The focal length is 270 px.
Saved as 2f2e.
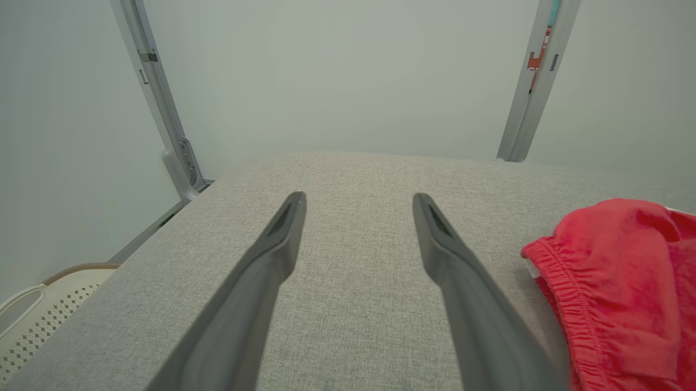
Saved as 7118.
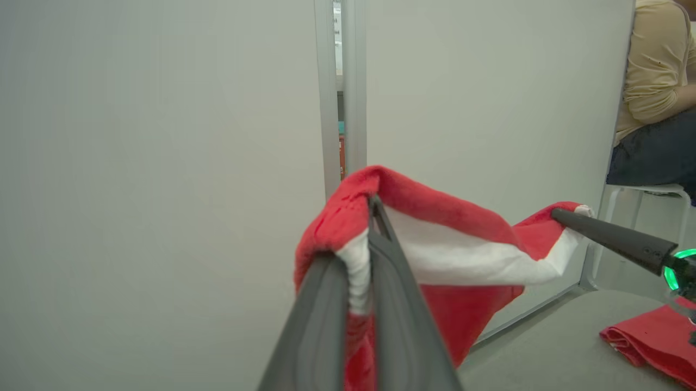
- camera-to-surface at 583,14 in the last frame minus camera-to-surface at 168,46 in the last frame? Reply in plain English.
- The surface at 583,14 in the last frame is 311 mm farther back.
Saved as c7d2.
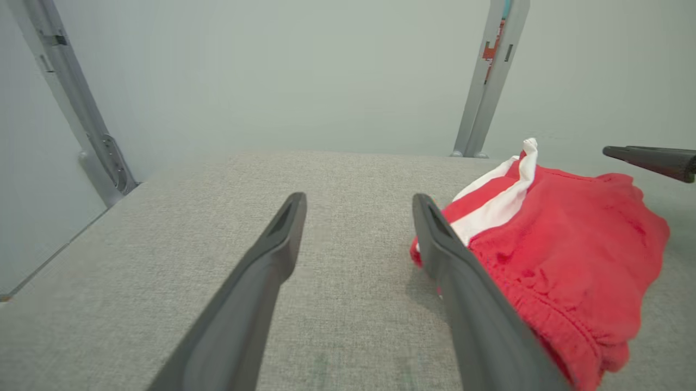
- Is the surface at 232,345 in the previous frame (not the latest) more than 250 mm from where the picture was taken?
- Yes.
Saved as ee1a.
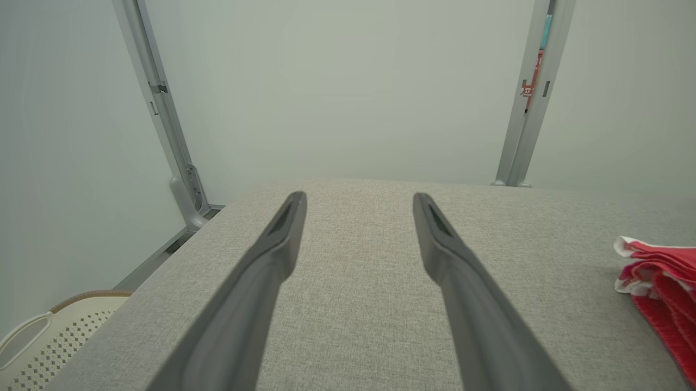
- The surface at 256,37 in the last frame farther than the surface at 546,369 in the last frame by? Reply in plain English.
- Around 619 mm deeper.
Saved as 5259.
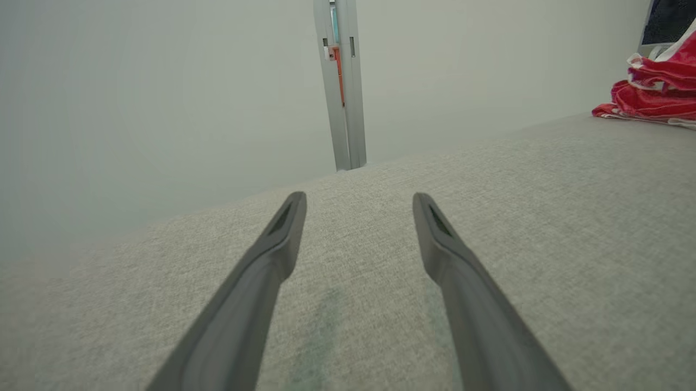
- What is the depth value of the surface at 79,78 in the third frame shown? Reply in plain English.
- The surface at 79,78 in the third frame shown sits about 625 mm away.
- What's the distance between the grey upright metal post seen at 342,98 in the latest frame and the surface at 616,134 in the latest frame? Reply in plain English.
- ~422 mm
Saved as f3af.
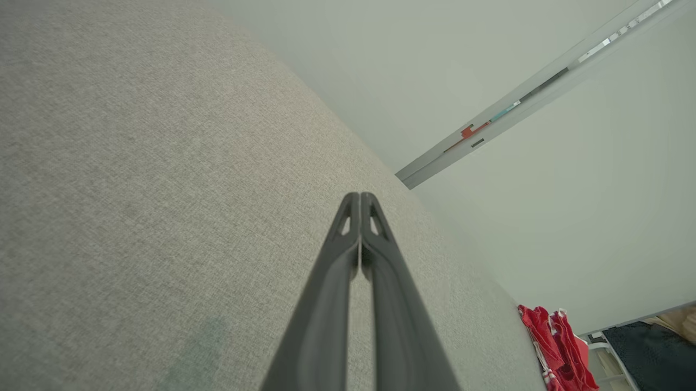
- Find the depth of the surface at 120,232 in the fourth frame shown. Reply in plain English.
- The camera is 644 mm from the surface at 120,232 in the fourth frame shown.
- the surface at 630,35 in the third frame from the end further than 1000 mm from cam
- No.
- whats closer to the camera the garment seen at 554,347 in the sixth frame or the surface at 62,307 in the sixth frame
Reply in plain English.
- the surface at 62,307 in the sixth frame
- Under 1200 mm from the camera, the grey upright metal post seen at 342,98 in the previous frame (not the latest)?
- Yes.
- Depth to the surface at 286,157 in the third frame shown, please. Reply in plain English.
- Approximately 388 mm.
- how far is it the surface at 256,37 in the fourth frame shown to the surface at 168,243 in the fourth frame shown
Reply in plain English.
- Roughly 641 mm.
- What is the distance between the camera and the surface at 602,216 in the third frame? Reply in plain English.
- Estimated at 209 mm.
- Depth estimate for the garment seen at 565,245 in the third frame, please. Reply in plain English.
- It's 180 mm away.
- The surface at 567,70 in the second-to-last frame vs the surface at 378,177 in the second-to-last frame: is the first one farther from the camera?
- Yes.
